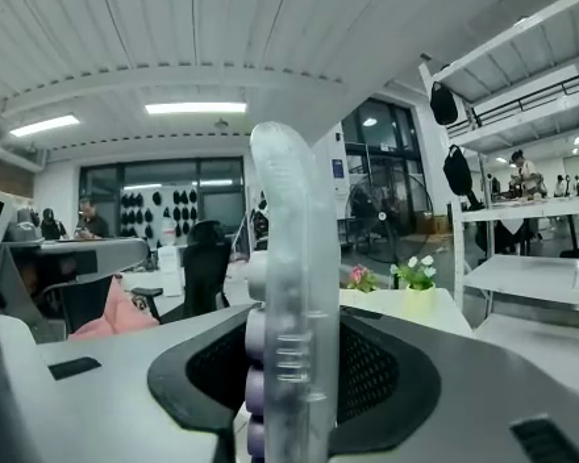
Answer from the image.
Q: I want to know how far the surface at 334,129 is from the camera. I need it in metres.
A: 4.36 meters.
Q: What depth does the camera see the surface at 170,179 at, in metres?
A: 3.58 meters.
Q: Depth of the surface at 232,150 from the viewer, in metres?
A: 3.65 meters.
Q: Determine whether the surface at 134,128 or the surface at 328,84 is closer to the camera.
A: The surface at 328,84.
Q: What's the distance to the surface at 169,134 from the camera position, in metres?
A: 3.13 meters.
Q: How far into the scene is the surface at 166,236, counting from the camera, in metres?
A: 3.25 meters.
